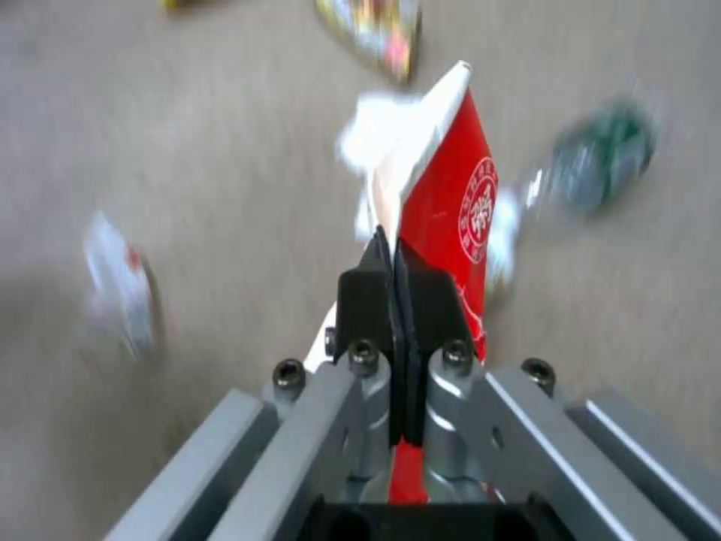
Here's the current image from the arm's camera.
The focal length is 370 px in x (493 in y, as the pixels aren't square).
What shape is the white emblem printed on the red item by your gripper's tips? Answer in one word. Round
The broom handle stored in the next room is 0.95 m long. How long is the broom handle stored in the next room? The broom handle is 0.95 m long.
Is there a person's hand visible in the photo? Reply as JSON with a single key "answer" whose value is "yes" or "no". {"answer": "no"}
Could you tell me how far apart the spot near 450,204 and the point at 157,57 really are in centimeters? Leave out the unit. 41.4
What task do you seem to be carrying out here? You seem to be picking up litter from the floor with your gripper.
